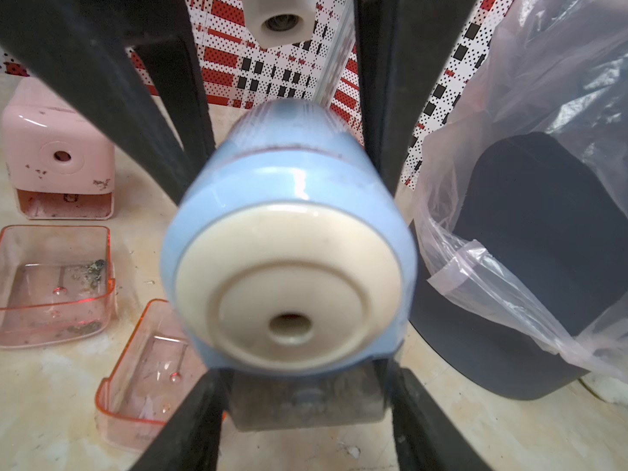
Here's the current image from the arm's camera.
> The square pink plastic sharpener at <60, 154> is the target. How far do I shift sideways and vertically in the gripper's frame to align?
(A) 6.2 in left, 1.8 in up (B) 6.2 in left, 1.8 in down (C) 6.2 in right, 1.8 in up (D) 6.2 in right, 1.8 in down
A
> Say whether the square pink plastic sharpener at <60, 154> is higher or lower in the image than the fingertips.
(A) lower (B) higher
B
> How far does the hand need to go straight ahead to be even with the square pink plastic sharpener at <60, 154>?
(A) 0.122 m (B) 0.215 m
A
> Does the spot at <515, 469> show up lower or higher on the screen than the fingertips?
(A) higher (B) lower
B
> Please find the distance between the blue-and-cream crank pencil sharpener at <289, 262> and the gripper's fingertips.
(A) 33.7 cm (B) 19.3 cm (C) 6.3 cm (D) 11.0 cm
C
